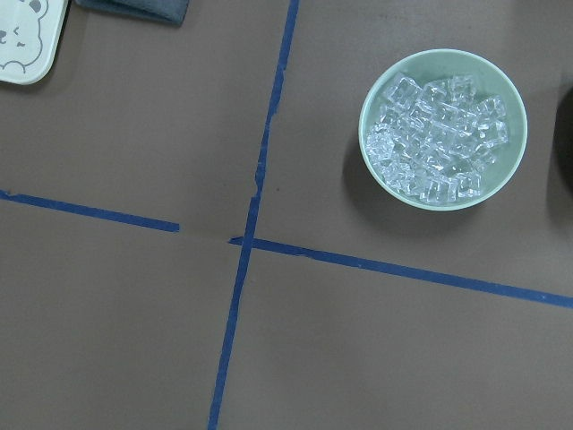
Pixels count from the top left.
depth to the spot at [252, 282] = 0.413 meters
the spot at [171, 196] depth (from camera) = 0.425 meters
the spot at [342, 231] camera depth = 0.405 meters
